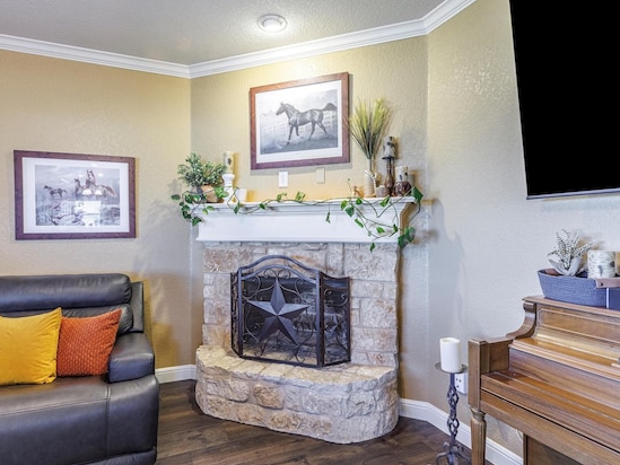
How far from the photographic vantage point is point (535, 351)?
1439 millimetres

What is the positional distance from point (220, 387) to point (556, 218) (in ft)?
7.38

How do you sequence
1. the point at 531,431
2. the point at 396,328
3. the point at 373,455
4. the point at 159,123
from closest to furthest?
the point at 531,431 → the point at 373,455 → the point at 396,328 → the point at 159,123

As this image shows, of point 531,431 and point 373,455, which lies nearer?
point 531,431

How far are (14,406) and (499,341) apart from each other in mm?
2247

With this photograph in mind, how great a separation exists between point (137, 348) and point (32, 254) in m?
1.31

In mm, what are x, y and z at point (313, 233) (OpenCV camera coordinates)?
(24, 4, 2545)

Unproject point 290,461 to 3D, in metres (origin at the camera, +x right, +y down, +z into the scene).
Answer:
(-0.11, 1.28, 2.03)

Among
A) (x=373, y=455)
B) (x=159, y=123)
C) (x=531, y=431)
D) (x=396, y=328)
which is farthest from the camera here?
(x=159, y=123)

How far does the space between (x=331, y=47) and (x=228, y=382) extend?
2499mm

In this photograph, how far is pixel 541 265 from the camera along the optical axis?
1.75 meters

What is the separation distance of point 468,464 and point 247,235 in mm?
1972

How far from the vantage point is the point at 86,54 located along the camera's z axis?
2815mm

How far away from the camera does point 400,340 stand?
252cm

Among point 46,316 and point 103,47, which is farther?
point 103,47

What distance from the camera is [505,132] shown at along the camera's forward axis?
192 cm

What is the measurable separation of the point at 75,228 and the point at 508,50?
3.15 metres

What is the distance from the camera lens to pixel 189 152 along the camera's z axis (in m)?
3.16

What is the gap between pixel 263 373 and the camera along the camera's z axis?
7.88 ft

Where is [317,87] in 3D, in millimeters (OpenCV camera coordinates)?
(59, -1085, 2696)

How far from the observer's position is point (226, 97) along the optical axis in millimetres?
3027

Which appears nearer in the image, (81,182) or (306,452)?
(306,452)

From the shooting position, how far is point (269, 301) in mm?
2648
